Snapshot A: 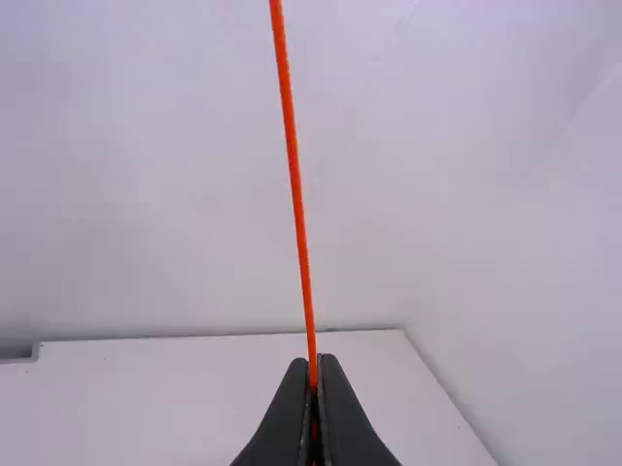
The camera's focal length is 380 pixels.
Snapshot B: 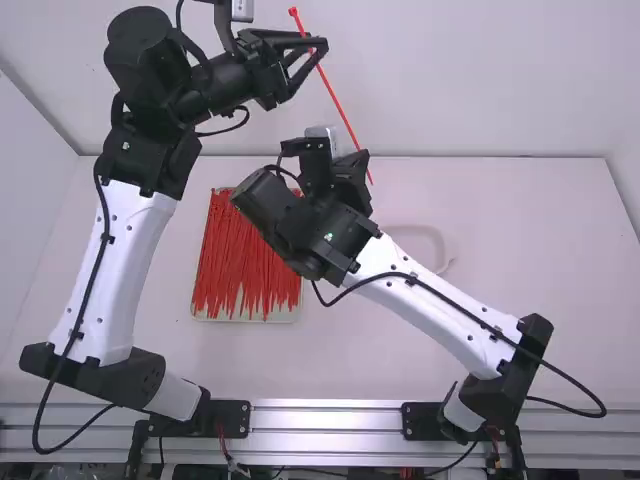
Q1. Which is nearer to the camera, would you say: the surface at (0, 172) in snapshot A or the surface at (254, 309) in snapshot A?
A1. surface at (0, 172) in snapshot A

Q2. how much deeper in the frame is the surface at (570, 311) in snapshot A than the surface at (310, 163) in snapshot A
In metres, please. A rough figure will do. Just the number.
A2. 0.15

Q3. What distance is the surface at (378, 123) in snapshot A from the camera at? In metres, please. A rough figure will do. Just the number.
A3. 0.55

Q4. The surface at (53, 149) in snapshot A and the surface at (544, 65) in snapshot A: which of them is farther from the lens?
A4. surface at (544, 65) in snapshot A

